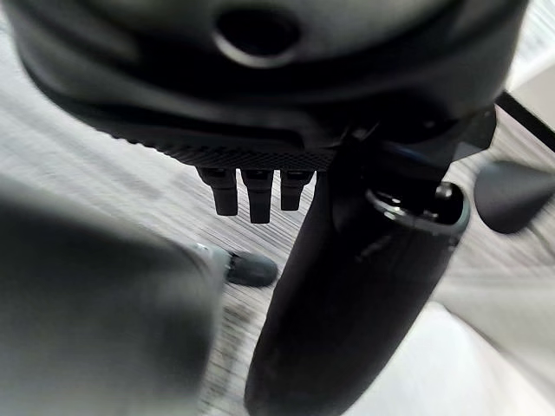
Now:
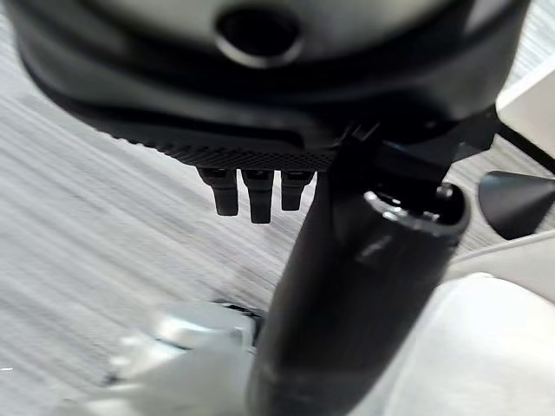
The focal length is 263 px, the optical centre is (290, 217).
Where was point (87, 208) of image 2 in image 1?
hidden
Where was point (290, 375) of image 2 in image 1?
on the gripper
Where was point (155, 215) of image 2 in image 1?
[94, 210]
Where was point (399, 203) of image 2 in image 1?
on the gripper
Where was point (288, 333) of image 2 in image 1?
on the gripper
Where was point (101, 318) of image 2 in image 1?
hidden
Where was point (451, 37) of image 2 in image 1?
on the gripper
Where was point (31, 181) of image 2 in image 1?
out of view
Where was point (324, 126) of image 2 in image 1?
on the gripper
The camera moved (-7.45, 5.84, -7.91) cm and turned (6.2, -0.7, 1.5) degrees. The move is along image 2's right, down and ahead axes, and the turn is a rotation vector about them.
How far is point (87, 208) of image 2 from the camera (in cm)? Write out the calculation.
Same point in image 1: hidden, so can't triangulate
Depth ≈ 59.1 cm
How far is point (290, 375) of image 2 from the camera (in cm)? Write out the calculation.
Same point in image 1: it moves with the camera, so can't triangulate
Depth ≈ 8.9 cm
